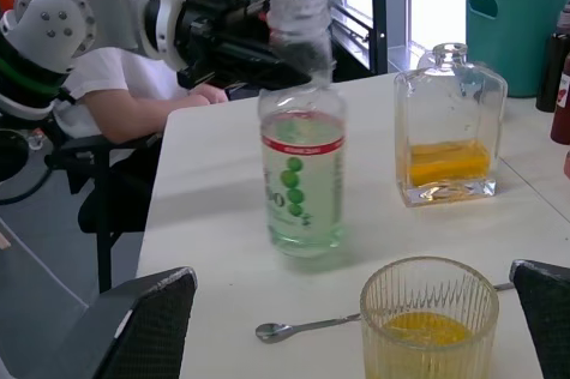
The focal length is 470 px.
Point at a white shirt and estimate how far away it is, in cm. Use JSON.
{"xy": [101, 70], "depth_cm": 93.5}
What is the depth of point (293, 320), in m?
0.355
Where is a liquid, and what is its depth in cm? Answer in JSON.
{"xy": [456, 160], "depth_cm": 43.5}
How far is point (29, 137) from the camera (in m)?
0.411
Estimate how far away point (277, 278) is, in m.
0.396
